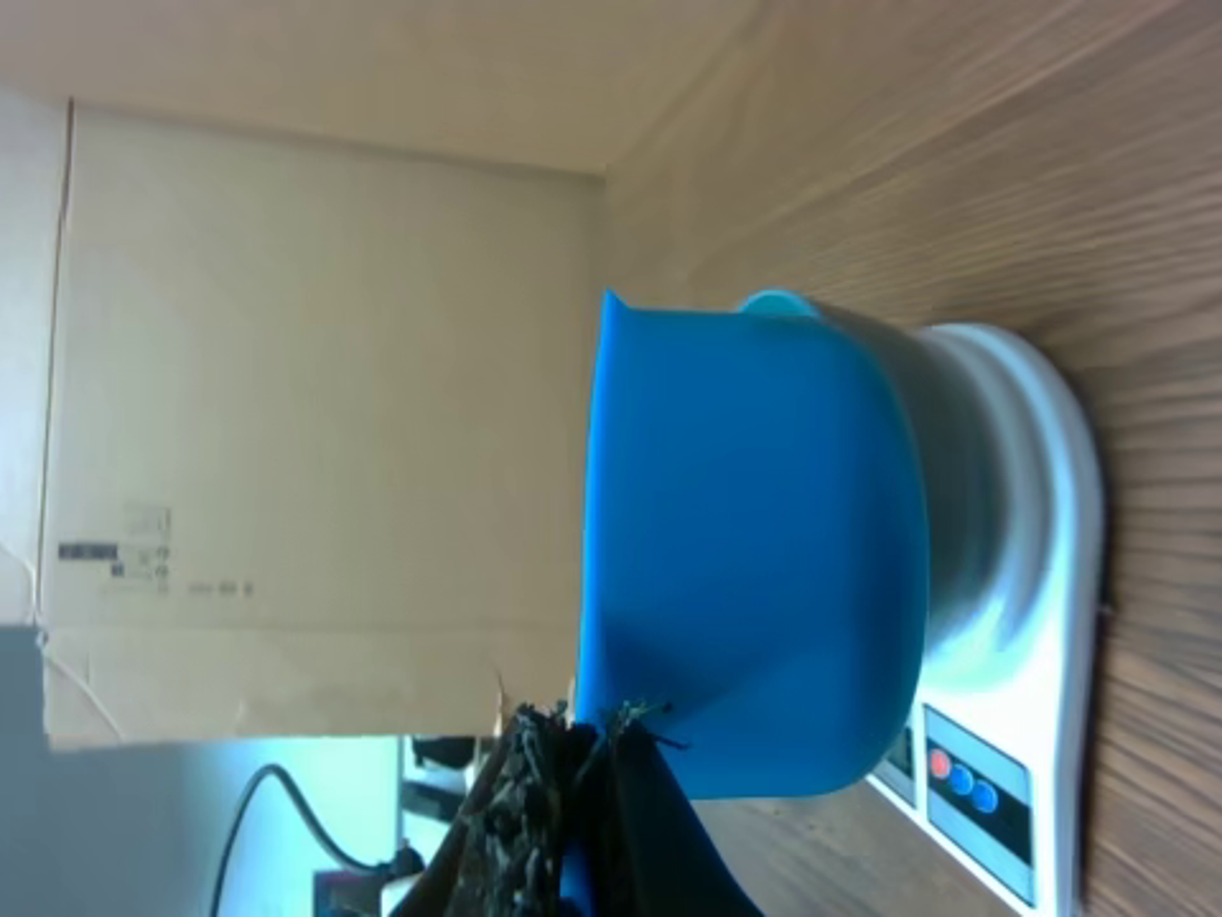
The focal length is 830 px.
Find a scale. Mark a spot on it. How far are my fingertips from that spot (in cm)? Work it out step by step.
Where the fingertips would meet: pixel (596, 757), depth ~ 9.5 cm
Scale: pixel (976, 773), depth ~ 31.8 cm
Forward = object depth - fingertip depth = 31.8 - 9.5 = 22.3 cm
Right of the fingertips ~ 14.7 cm
Down from the fingertips ~ 8.9 cm
Straight-line distance = sqrt(forward**2 + right**2 + down**2) = sqrt(22.3**2 + 14.7**2 + 8.9**2) = 28.2 cm
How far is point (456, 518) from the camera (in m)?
1.084
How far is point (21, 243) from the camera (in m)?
0.864
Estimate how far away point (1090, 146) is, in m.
0.299
